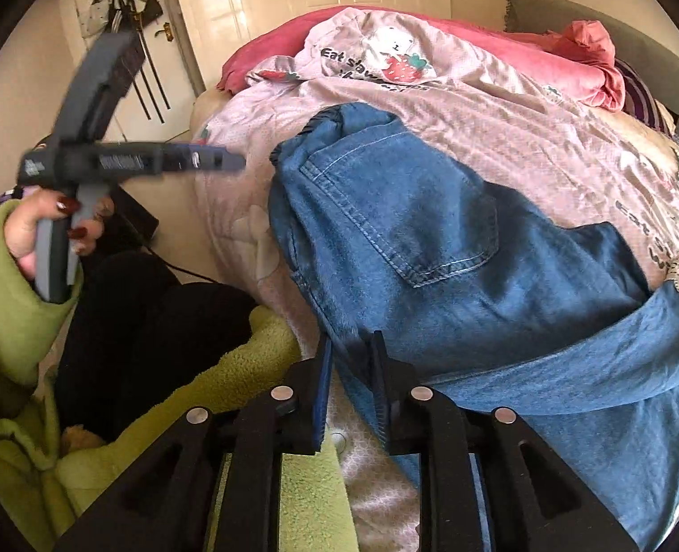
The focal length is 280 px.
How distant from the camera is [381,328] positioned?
12.8cm

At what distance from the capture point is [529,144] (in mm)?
236

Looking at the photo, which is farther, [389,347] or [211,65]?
[211,65]

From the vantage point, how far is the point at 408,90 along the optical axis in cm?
37.5

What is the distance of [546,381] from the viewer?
0.319ft

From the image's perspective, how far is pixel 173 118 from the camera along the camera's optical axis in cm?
181.9

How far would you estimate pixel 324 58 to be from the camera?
397 millimetres

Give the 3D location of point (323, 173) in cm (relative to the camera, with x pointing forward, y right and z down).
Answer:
(14.8, -0.9, -5.8)

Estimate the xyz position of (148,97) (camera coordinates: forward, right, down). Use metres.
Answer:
(1.552, -1.642, -1.518)

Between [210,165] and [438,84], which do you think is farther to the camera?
[438,84]

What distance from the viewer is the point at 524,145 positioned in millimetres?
237

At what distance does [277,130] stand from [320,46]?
0.27m

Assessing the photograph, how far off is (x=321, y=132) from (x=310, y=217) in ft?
0.20

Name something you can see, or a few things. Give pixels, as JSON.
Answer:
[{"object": "pink strawberry-print bed cover", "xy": [525, 107]}]

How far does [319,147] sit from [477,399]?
0.16 metres

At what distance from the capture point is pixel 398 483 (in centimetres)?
10.6

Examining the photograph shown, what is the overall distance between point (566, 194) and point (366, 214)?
0.688 feet

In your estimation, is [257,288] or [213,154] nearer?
[213,154]
